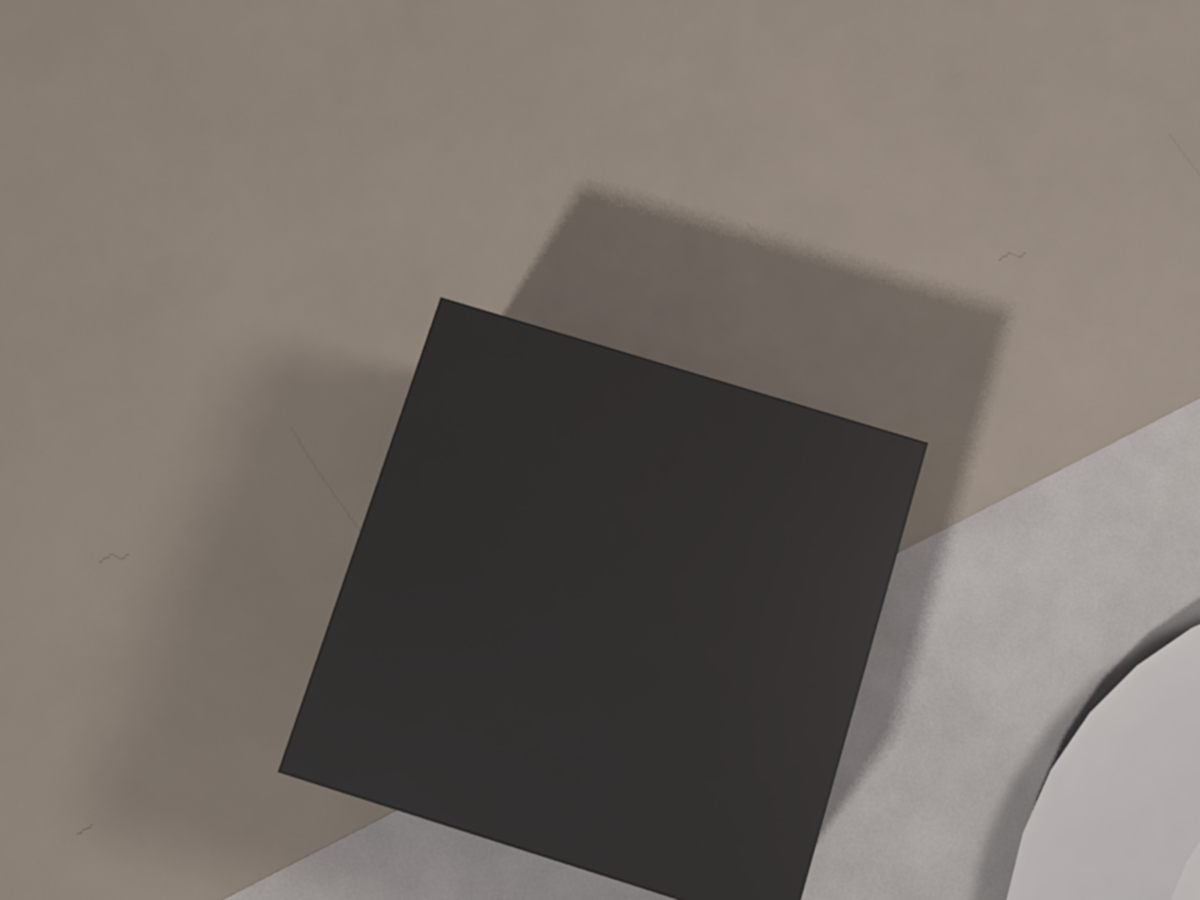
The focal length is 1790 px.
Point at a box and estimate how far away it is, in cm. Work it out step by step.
Pixel: (608, 612)
Edge pixels: (358, 538), (859, 688)
Size in the image = √((859 - 358)² + (688 - 538)²) = 523 px
Real size ≈ 13.6 cm
Distance from the camera = focal length × real size / size in the image = 1790 × 13.6 / 523 = 46.5 cm
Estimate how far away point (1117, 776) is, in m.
0.527
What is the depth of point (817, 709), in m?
0.460
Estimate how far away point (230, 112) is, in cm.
58.7
